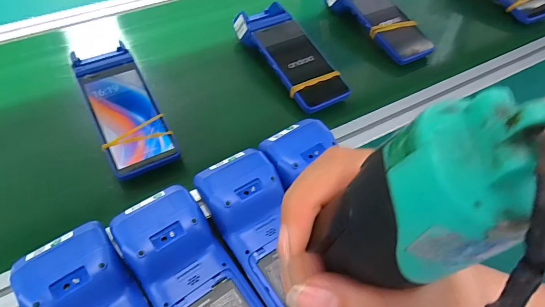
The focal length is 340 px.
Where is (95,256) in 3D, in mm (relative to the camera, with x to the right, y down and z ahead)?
(-155, 90, 291)

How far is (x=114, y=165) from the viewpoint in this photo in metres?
0.400

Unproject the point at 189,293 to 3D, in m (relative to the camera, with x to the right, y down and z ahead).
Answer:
(-0.075, 0.127, 0.302)

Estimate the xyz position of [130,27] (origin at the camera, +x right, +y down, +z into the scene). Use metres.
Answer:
(-0.281, -0.249, 0.680)

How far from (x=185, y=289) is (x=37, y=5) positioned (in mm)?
869

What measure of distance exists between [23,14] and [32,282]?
835 millimetres

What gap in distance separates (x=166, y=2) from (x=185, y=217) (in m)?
0.528

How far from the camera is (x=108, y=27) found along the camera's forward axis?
2.157 feet

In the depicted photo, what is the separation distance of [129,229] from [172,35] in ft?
1.744

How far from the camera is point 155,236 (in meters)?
0.302

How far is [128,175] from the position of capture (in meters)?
0.406

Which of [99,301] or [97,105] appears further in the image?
[97,105]

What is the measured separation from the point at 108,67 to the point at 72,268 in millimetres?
295

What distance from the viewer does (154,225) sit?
0.313m

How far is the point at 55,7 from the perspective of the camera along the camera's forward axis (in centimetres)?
83.7

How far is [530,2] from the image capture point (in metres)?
0.679

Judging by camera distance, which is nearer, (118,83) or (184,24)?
(118,83)

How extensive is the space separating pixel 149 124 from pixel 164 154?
0.150ft

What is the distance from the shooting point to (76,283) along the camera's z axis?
0.275 meters

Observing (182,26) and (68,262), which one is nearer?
(68,262)

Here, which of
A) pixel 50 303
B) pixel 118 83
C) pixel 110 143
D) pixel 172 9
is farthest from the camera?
pixel 172 9

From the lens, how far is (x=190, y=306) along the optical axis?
298 millimetres

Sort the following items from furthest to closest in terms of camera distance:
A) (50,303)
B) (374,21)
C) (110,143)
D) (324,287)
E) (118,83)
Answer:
(374,21)
(118,83)
(110,143)
(50,303)
(324,287)
